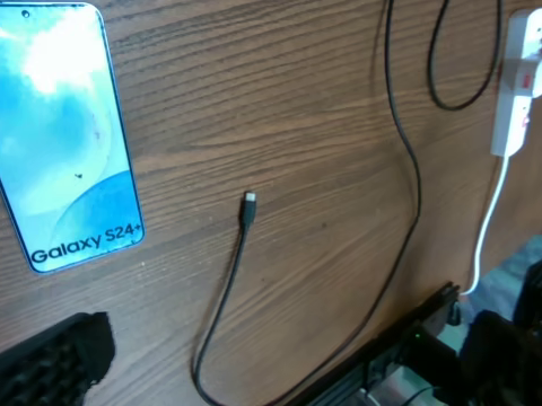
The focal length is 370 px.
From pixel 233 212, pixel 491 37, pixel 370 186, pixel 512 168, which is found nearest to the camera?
pixel 233 212

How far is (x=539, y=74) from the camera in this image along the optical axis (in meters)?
0.473

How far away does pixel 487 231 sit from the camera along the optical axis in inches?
26.82

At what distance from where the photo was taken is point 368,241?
46.2cm

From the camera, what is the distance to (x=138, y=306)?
0.982 feet

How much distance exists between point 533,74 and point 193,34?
1.498 feet

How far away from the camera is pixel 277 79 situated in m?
0.304

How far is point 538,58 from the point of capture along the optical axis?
47.7cm

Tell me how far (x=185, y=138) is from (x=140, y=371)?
0.210 meters

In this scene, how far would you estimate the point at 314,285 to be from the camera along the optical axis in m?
0.426

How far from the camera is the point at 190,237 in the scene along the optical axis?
0.307 meters

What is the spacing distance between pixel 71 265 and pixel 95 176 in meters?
0.066

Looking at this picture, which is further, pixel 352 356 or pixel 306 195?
pixel 352 356

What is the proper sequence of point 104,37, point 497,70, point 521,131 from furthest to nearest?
1. point 521,131
2. point 497,70
3. point 104,37

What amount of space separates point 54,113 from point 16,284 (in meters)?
0.117

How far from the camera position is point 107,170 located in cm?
24.3

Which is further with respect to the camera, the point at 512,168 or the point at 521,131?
the point at 512,168

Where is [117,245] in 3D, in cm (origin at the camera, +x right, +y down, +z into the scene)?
(-10.9, 3.0, 26.3)

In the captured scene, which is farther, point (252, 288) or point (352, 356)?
point (352, 356)

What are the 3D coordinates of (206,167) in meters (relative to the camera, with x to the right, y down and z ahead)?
(-0.052, -0.028, 0.294)

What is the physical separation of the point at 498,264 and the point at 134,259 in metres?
0.780

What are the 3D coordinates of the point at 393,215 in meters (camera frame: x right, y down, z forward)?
(0.159, 0.017, 0.476)

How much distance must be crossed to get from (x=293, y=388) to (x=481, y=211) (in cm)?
43.9
